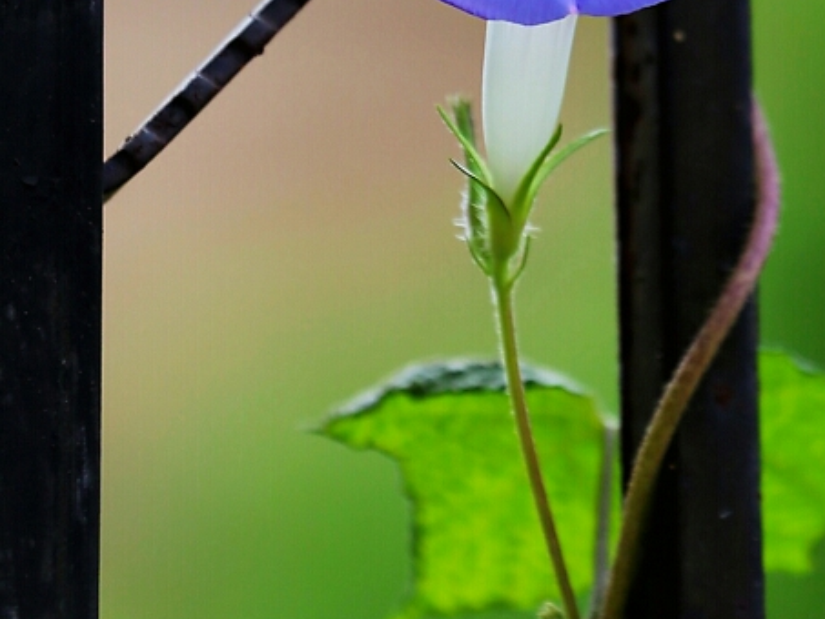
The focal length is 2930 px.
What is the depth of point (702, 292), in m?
0.406
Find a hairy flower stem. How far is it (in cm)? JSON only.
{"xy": [685, 392], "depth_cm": 39.1}
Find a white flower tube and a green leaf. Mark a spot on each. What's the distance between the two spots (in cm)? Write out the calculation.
White flower tube: pixel (521, 93), depth ≈ 38.5 cm
Green leaf: pixel (570, 448), depth ≈ 44.0 cm
Difference across the image ≈ 5.6 cm
Depth difference = 44.0 - 38.5 = 5.5 cm
Distance = √(difference across the image² + depth difference²) = √(5.6² + 5.5²) = 7.8 cm
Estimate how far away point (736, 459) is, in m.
0.403
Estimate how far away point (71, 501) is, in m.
0.352
